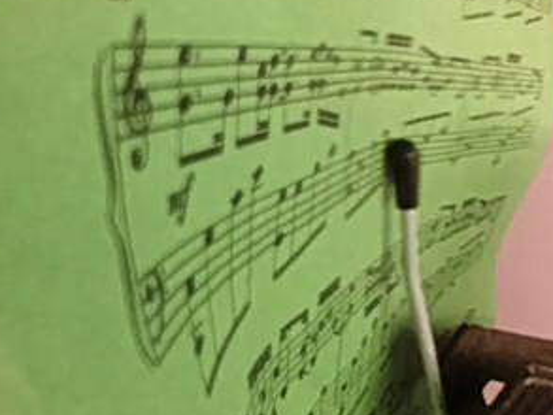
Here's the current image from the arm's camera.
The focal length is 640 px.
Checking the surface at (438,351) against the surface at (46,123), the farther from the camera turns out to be the surface at (438,351).
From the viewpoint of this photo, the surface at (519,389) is 11cm away.
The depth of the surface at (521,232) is 59cm.
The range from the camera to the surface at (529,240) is 59cm.
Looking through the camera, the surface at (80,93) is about 5cm away.
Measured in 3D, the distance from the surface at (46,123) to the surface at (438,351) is 11cm.
